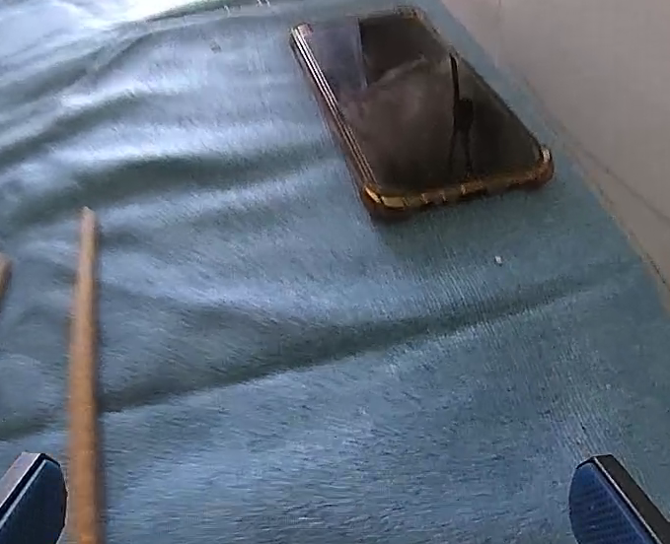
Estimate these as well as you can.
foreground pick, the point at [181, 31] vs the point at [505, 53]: the point at [181, 31]
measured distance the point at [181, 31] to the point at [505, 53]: 35 cm
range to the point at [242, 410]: 17 cm
